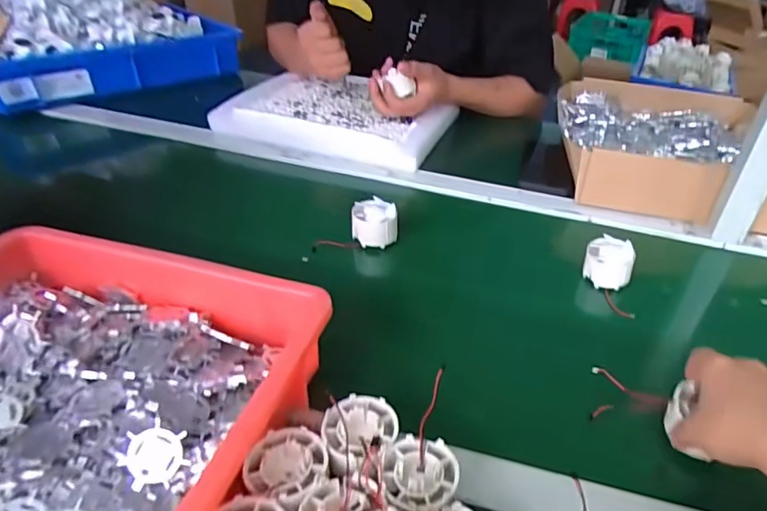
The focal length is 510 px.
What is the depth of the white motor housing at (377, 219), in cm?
58.7
